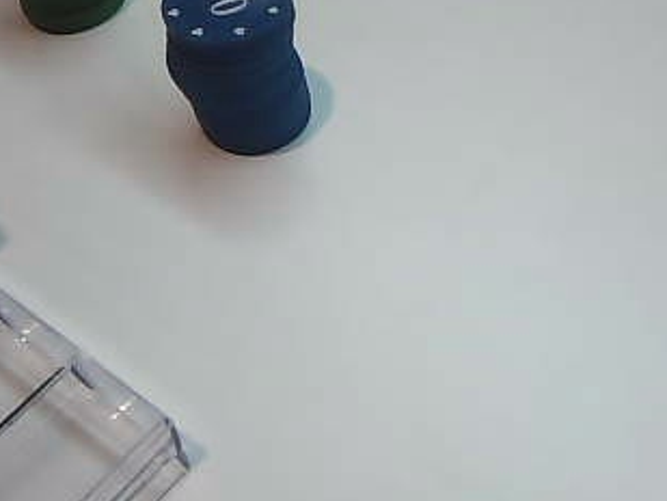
For this image, determine the depth of the surface at 368,22.
Options: 17.8 centimeters | 35.7 centimeters
-> 35.7 centimeters
Is it the surface at 601,495 or the surface at 331,268 that's closer to the camera?
Options: the surface at 331,268 | the surface at 601,495
-> the surface at 601,495
Along the viewing direction, how far away is the surface at 348,191?
Options: 61.7 centimeters | 43.9 centimeters | 86.8 centimeters | 31.2 centimeters
-> 31.2 centimeters
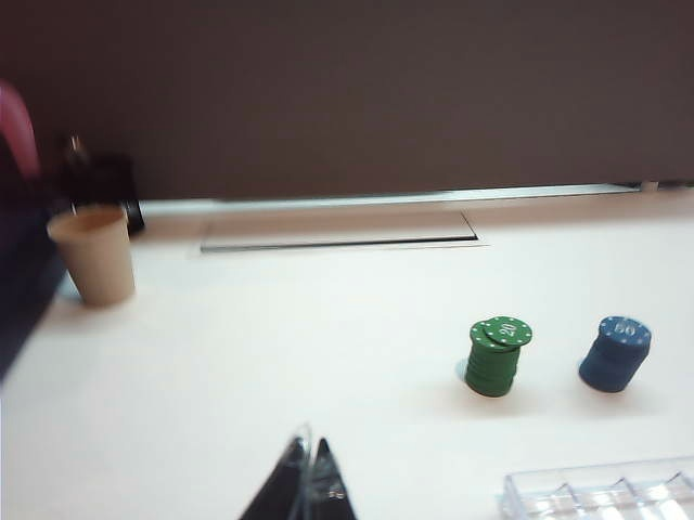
For this image, determine the depth of the surface at 615,482.
Options: 34.2 centimeters | 62.4 centimeters
-> 34.2 centimeters
Is it the surface at 385,463 or the surface at 171,310 that's closer to the camera?
Options: the surface at 385,463 | the surface at 171,310
-> the surface at 385,463
Along the viewing direction, how far away is the surface at 118,439?
Options: 18.8 centimeters | 77.0 centimeters | 9.3 centimeters | 38.1 centimeters
-> 38.1 centimeters
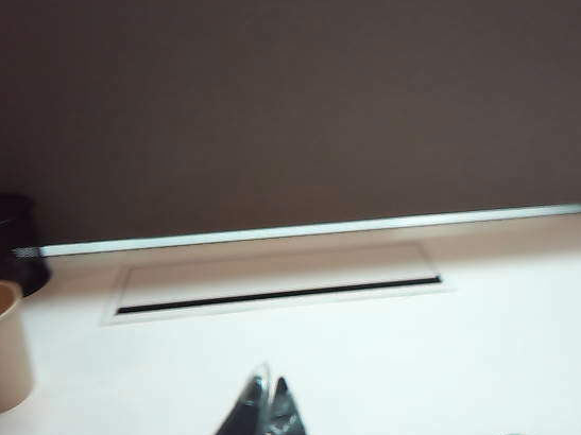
For this image, determine the depth of the surface at 301,227.
Options: 101.9 centimeters | 68.6 centimeters
-> 68.6 centimeters
Is it the surface at 531,284 or the surface at 522,186 that's closer to the camera?
Options: the surface at 531,284 | the surface at 522,186
-> the surface at 531,284
Along the viewing direction, how far away is the surface at 191,65?
Options: 53.9 centimeters | 118.0 centimeters | 566.2 centimeters | 258.5 centimeters
-> 53.9 centimeters
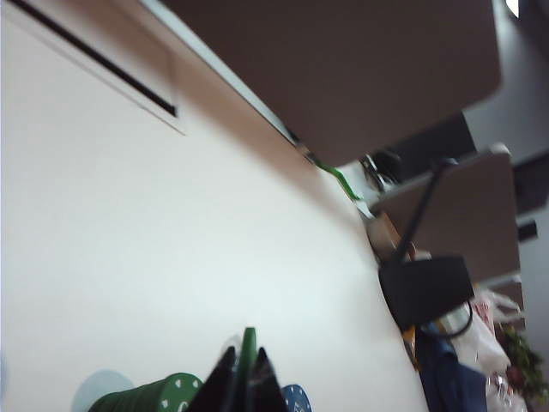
For this image, determine the depth of the surface at 75,233.
Options: 41.2 centimeters | 23.0 centimeters | 12.9 centimeters
-> 23.0 centimeters
Is it the surface at 410,188 or the surface at 483,126 that's closer to the camera?
Options: the surface at 483,126 | the surface at 410,188
-> the surface at 410,188
Along the viewing direction, how far away is the surface at 264,69?
Options: 29.5 centimeters | 51.1 centimeters
-> 51.1 centimeters
